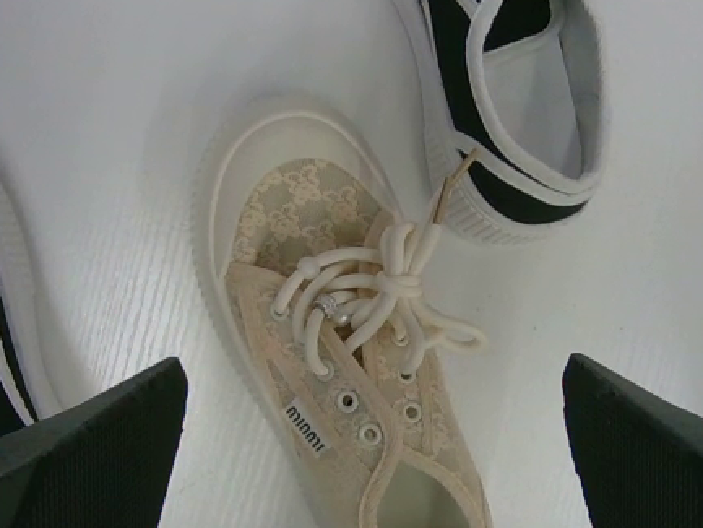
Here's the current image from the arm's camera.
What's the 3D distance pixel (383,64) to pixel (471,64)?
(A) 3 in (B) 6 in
(A)
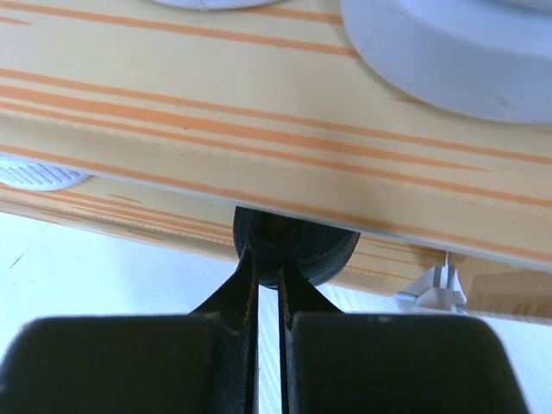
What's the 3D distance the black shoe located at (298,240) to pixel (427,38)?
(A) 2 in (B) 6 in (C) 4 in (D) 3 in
(D)
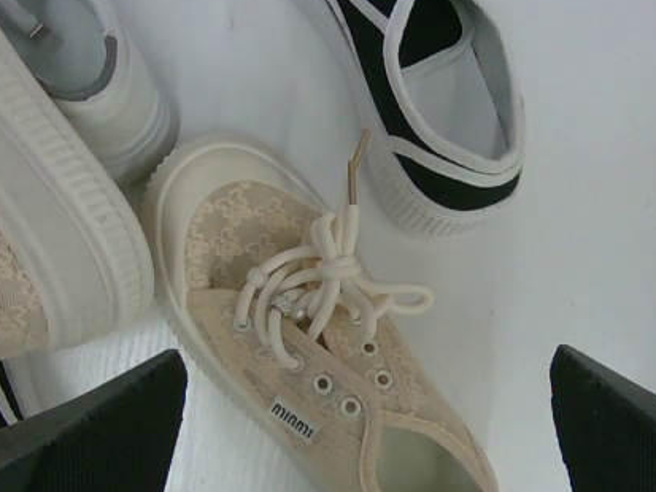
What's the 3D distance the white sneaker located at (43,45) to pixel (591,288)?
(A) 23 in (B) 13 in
(B)
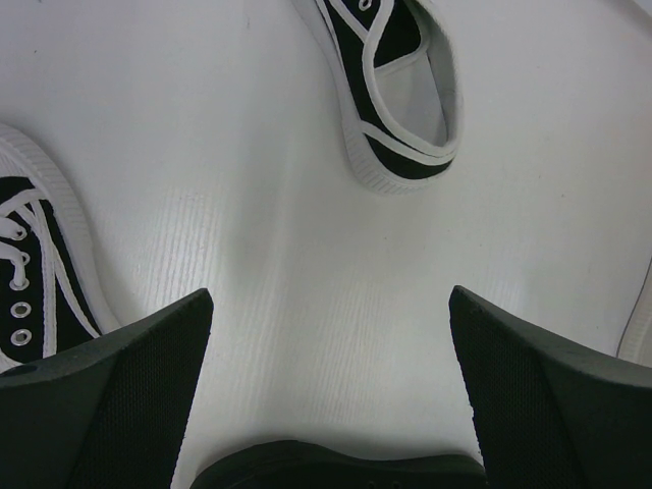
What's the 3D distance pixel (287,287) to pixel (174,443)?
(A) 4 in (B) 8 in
(B)
